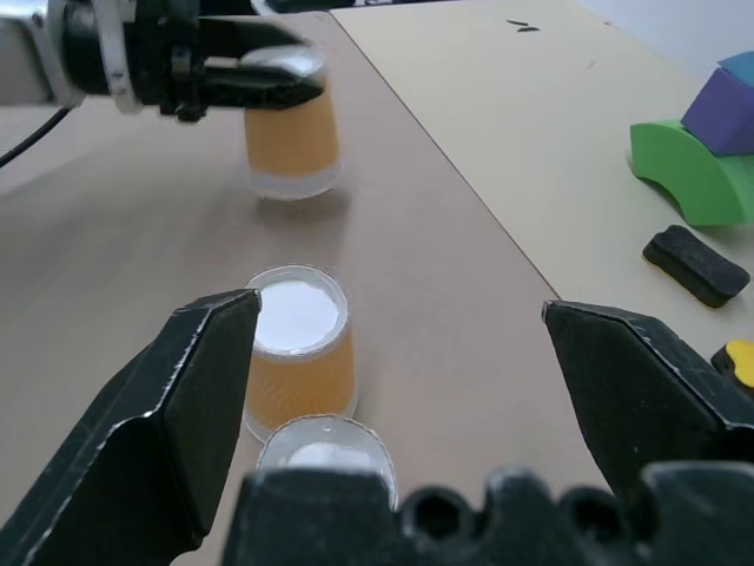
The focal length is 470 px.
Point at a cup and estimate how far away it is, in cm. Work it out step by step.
Position in the image: (318, 441)
Edges: (271, 435), (392, 469)
Apparent size = sqrt((392 - 271)^2 + (469 - 435)^2) = 126 px
Actual size: about 4.8 cm
Depth = focal length * actual size / apparent size = 470 * 4.8 / 126 = 17.9 cm
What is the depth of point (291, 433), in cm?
18.0
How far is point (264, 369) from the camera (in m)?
0.205
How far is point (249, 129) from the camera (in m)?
0.310
